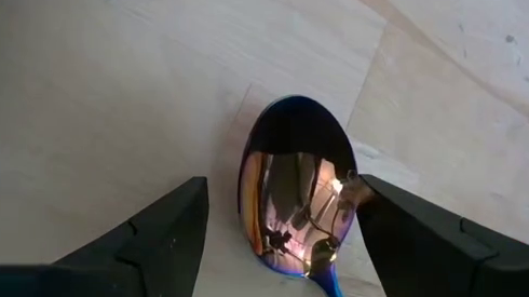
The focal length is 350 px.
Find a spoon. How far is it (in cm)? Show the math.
Pixel: (299, 186)
Edge pixels: (292, 275), (308, 98)
Size in the image = sqrt((308 - 292)^2 + (275 - 98)^2) = 178 px
Actual size: about 5.4 cm
Depth = focal length * actual size / size in the image = 350 * 5.4 / 178 = 10.6 cm
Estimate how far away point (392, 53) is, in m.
0.13
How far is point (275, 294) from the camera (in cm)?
11.8
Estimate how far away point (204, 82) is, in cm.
10.9
